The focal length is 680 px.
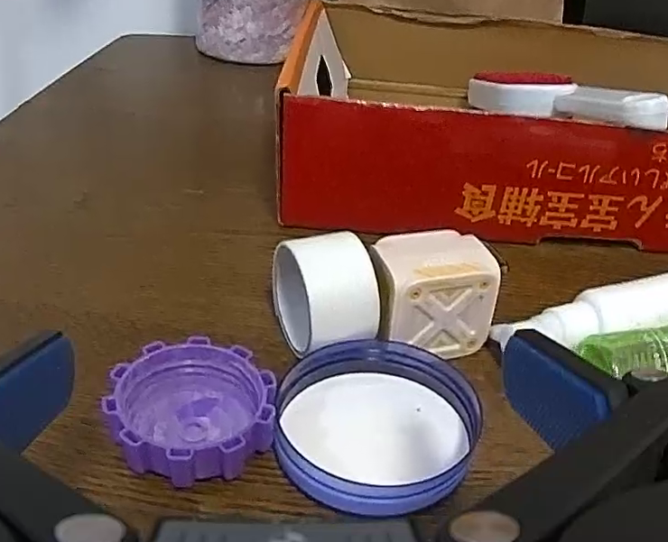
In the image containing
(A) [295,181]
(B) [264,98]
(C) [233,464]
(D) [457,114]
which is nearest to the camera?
(C) [233,464]

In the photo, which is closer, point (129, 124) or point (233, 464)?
point (233, 464)

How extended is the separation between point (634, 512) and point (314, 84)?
0.339 metres

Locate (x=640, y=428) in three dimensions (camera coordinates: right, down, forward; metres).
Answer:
(0.042, 0.023, 0.084)

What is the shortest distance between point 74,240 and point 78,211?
0.031 m

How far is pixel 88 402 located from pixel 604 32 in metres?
0.463

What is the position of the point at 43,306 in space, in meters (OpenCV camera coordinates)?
(-0.124, 0.018, 0.271)

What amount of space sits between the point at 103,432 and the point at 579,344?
0.556ft

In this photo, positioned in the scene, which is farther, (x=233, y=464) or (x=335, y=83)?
(x=335, y=83)

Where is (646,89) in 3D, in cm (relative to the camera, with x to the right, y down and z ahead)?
(26.5, -14.3, 50.9)

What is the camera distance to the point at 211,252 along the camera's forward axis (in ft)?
1.043

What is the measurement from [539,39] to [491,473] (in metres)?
0.389

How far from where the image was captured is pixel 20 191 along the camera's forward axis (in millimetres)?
353

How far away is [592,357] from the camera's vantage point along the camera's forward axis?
0.745ft

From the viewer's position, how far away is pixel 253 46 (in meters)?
0.557

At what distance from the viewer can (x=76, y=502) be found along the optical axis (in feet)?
0.220

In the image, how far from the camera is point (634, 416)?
0.089 meters

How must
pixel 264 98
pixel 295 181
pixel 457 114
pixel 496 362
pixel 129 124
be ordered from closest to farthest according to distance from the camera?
pixel 496 362 < pixel 457 114 < pixel 295 181 < pixel 129 124 < pixel 264 98

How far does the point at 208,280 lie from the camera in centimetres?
29.9

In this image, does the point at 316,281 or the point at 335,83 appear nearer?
the point at 316,281

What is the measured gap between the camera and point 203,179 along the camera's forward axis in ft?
1.240

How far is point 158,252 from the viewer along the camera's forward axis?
1.026ft

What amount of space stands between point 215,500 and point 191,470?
0.58 inches
